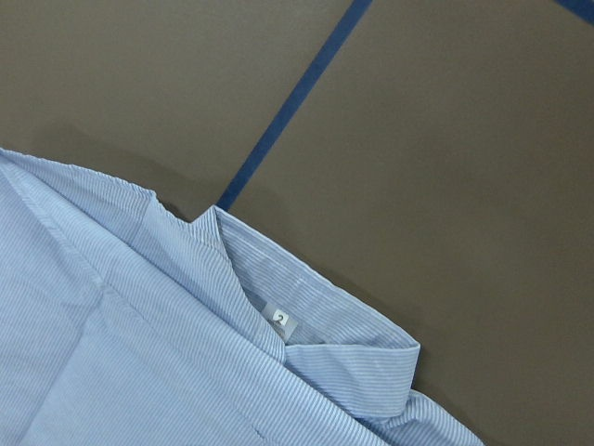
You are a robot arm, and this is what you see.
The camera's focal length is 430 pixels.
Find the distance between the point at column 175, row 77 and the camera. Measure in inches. 12 inches
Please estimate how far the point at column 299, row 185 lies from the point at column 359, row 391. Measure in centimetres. 14 centimetres
